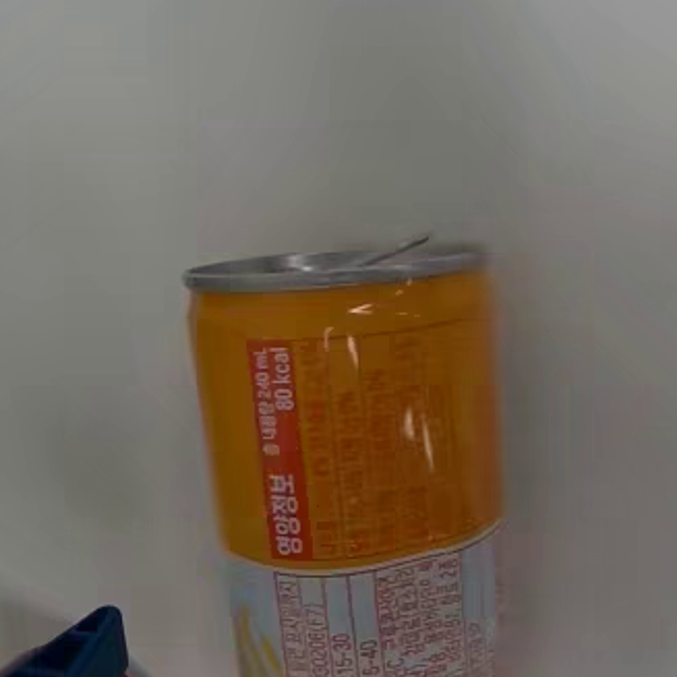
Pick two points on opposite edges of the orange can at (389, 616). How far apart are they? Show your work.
Physical span: about 4.5 cm
Endpoints: (234, 631), (498, 607)
Span in pixels = sqrt((498 - 234)^2 + (631 - 607)^2) = 265 px
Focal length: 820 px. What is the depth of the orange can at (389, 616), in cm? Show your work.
Depth = focal length * physical span / span in pixels = 820 * 4.5 / 265 = 13.9 cm
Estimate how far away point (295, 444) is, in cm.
12.1
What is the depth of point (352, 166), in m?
0.162
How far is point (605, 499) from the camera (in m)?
0.163
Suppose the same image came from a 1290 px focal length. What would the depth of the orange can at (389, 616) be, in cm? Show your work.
Depth = focal length * physical span / span in pixels = 1290 * 4.5 / 265 = 21.9 cm
